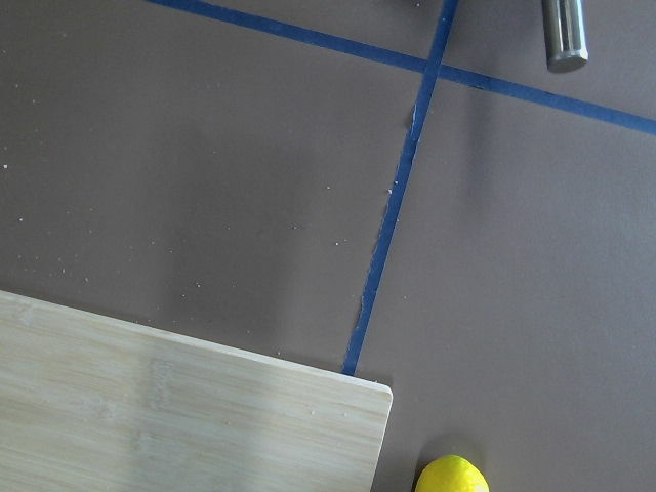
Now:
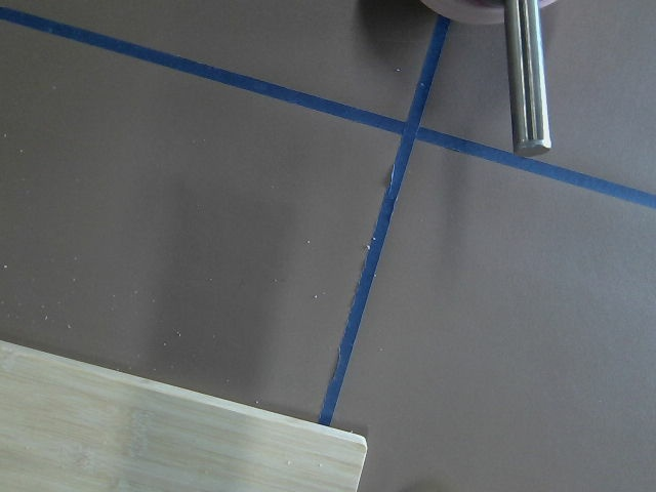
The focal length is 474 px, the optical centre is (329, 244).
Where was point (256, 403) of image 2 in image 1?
[278, 354]
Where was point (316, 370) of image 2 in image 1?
[338, 319]
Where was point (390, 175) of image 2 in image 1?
[411, 116]
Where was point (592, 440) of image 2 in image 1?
[627, 387]
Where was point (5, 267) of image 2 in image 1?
[20, 220]
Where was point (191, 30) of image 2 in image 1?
out of view
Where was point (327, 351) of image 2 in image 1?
[349, 299]
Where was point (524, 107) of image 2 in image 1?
[558, 17]
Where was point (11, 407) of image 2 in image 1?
[31, 360]
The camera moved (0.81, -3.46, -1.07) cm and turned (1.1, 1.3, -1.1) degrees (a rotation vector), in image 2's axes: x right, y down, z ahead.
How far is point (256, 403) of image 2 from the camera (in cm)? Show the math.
Match in image 1: (278, 354)
Lens distortion: small
Without the rotation = (278, 354) rotated by (-1.1, -1.3, 1.1) degrees = (265, 363)
Shift in y = 363 − 403 = -40 px
Pixels from centre = 363 − 244 = 119 px
Depth = (focal length × move down − pixels from centre × move ahead) ÷ shift = (474 × (-3.46) − 119 × (-1.07)) ÷ (-40) = (-1640.04 − (-127.33)) ÷ (-40) = -1512.71 ÷ (-40) = 37.8 cm
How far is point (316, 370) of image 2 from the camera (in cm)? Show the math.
Match in image 1: (338, 319)
Lens distortion: small
Without the rotation = (338, 319) rotated by (-1.1, -1.3, 1.1) degrees = (326, 328)
Shift in y = 328 − 370 = -42 px
Pixels from centre = 328 − 244 = 84 px
Depth = (focal length × move down − pixels from centre × move ahead) ÷ shift = (474 × (-3.46) − 84 × (-1.07)) ÷ (-42) = (-1640.04 − (-89.88)) ÷ (-42) = -1550.16 ÷ (-42) = 36.9 cm
